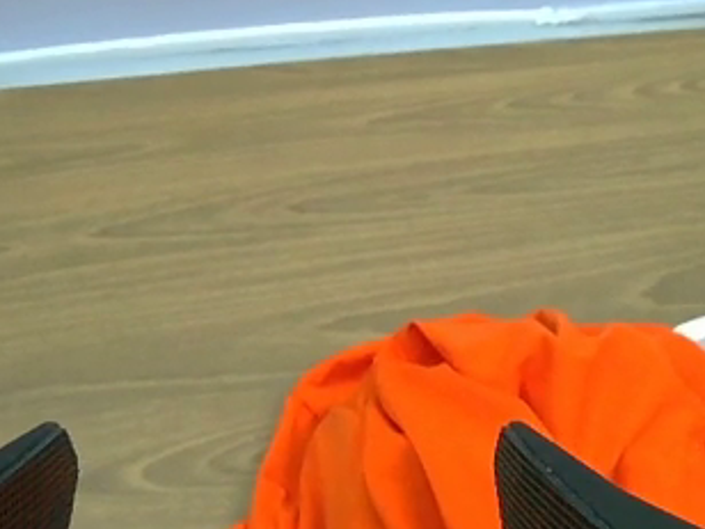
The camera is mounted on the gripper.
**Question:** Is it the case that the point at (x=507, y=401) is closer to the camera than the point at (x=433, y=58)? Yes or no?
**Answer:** Yes.

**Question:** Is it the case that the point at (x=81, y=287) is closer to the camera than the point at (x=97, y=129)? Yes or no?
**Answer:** Yes.

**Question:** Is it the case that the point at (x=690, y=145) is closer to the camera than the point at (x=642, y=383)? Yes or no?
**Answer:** No.

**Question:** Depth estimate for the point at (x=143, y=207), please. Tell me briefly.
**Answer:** 559 mm.

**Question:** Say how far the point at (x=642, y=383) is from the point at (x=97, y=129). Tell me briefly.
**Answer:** roughly 397 mm

